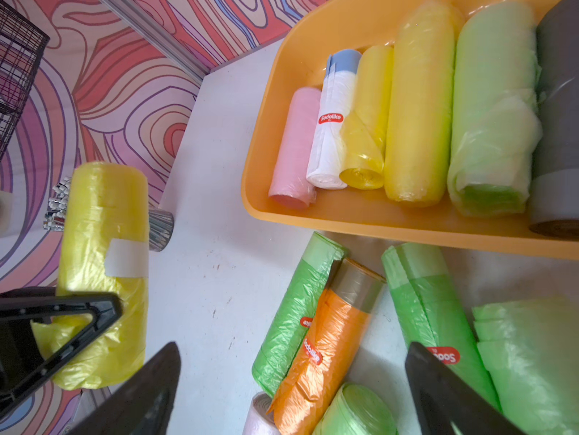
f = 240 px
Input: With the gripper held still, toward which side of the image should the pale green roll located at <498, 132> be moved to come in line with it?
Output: Left
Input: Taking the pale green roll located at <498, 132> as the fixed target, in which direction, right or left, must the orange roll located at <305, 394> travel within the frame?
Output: Right
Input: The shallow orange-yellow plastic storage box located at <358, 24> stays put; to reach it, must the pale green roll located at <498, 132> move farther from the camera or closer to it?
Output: Farther
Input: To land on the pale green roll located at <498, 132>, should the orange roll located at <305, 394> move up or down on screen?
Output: Up
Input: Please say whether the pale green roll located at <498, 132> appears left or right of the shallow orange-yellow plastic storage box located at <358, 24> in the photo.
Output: Right
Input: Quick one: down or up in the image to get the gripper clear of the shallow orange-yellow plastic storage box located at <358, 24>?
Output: Down
